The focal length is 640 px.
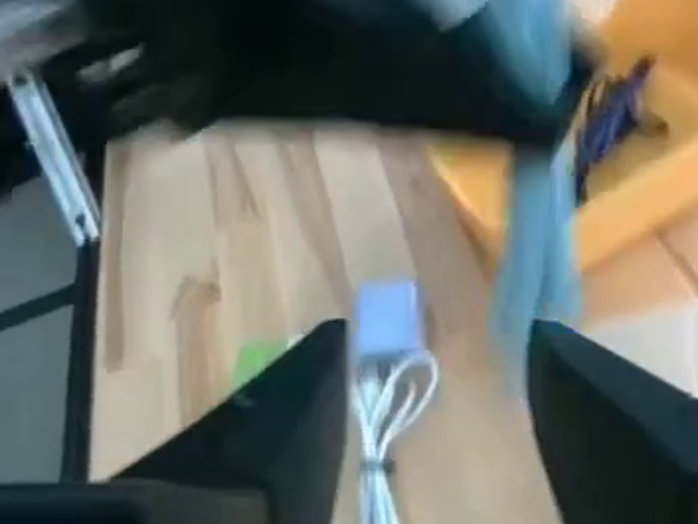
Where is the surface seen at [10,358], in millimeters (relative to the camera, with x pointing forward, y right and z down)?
(1625, -824, 236)

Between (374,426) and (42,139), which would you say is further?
(42,139)

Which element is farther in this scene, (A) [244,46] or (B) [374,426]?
(B) [374,426]

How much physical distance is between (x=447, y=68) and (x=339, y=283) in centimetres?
31.8

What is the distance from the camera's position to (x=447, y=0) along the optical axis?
103 mm

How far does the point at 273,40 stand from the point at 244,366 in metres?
0.292

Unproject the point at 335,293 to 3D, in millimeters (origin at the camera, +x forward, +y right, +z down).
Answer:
(421, -8, 20)

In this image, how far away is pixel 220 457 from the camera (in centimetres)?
6.3

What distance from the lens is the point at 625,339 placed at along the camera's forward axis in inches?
13.44

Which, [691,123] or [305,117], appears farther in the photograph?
[691,123]

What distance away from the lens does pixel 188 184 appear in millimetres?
527

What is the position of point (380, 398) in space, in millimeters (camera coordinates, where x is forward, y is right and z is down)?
(351, 18, 74)

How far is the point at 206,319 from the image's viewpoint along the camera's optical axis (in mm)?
443

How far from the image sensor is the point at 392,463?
1.128 ft

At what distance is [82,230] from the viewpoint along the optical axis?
20.80 inches

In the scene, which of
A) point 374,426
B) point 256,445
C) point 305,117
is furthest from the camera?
point 374,426

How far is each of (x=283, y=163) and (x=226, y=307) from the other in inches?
5.06

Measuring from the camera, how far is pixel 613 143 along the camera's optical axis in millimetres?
402

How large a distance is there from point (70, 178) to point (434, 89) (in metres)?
0.476

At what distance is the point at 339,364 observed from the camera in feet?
0.293

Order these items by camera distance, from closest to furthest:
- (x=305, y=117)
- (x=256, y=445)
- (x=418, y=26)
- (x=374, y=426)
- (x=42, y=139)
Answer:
(x=256, y=445) → (x=418, y=26) → (x=305, y=117) → (x=374, y=426) → (x=42, y=139)

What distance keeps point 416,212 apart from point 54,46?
332 mm

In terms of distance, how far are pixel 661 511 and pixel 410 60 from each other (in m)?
0.081
